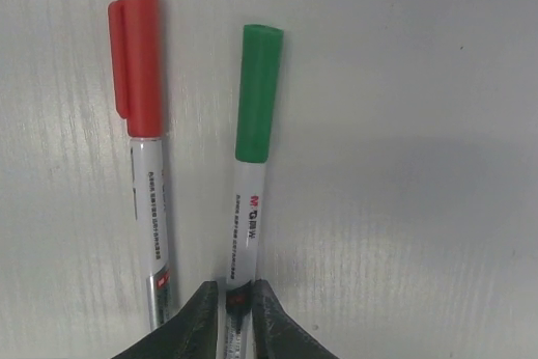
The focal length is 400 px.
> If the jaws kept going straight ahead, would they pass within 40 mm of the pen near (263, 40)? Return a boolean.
False
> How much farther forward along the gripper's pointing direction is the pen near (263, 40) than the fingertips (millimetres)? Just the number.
39
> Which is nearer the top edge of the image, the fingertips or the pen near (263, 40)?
The pen near (263, 40)
